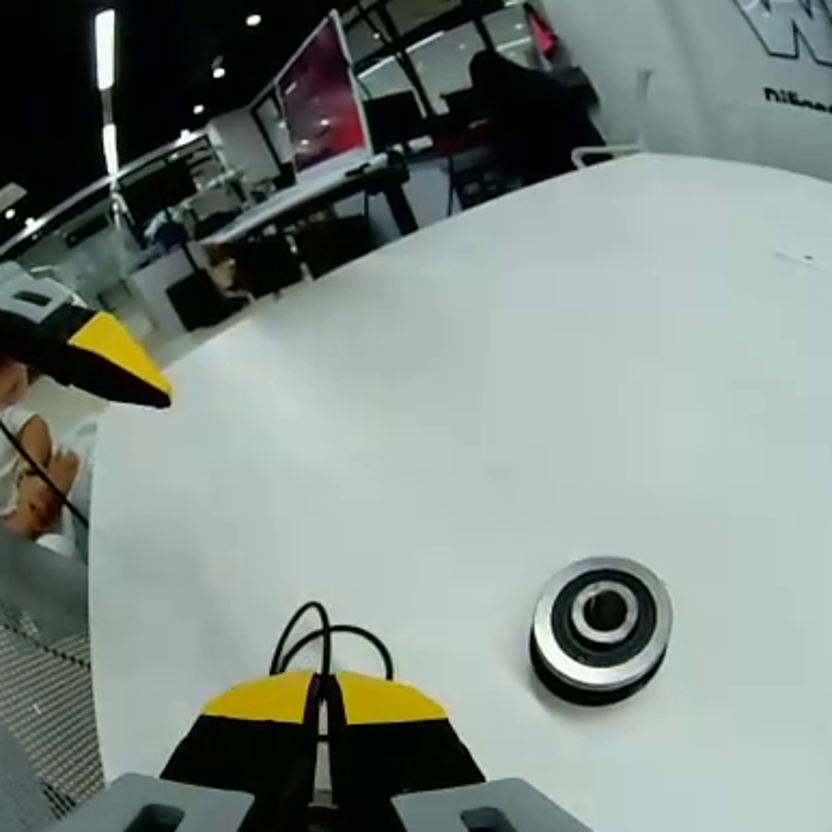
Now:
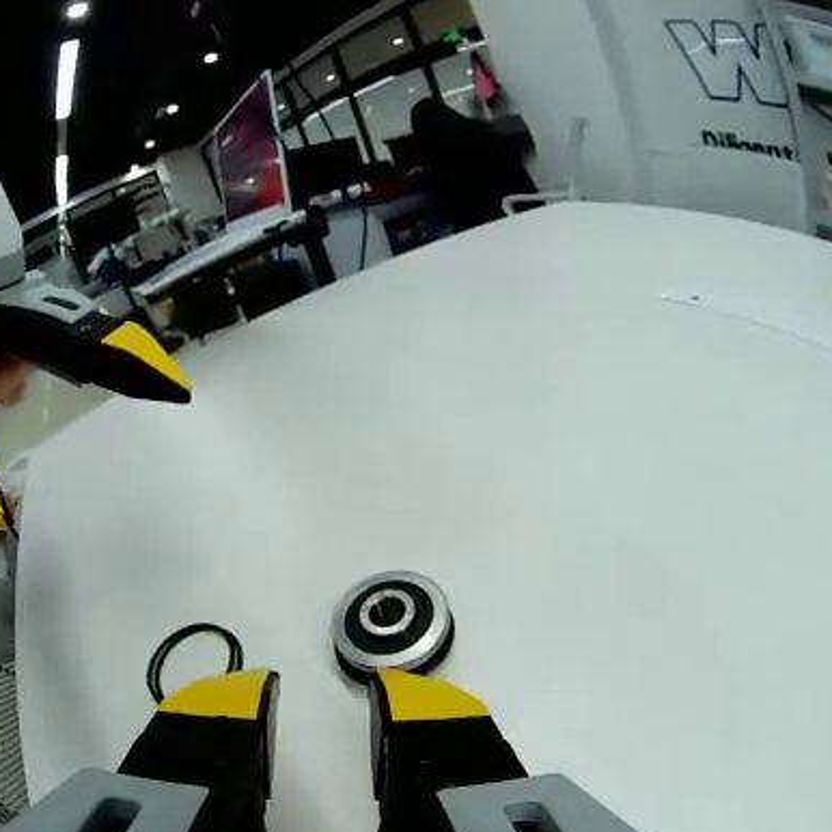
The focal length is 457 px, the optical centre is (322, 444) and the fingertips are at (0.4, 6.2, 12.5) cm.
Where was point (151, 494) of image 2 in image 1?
[231, 465]
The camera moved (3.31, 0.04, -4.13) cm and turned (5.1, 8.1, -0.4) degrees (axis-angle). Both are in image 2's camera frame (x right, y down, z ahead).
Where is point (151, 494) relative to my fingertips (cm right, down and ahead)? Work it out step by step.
Same point in image 1: (231, 465)
Lens distortion: too large to triangulate
Depth by eye ≈ 29.6 cm
Right of the camera ≈ -11.6 cm
Down from the camera ≈ 3.4 cm
Offset = (right, down, depth) - fingertips = (-11.6, 3.4, 29.6) - (0.4, 6.2, 12.5) = (-12.0, -2.8, 17.1) cm
Would closing now pinch that exact spot? no
